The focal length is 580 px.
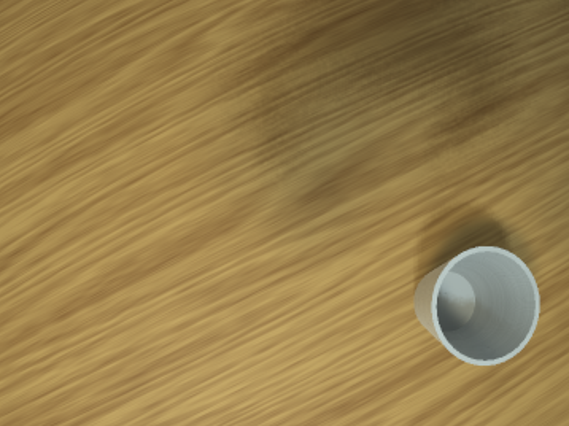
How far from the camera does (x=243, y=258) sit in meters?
0.395

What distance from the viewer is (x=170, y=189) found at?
399 mm

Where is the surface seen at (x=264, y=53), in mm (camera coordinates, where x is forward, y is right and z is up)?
(413, -14, 118)

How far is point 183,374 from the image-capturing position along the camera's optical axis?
0.384m

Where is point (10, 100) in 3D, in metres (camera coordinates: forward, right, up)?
(0.405, -0.209, 0.091)

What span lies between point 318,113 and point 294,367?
0.591 feet

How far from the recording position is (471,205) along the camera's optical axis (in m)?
0.403

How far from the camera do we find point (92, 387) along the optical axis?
14.99 inches

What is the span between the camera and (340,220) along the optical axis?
39.9cm

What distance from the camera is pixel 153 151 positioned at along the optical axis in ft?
1.319

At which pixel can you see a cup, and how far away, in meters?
(480, 305), 0.382 meters

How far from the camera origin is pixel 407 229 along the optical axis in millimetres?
400

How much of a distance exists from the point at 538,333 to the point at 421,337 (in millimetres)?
92
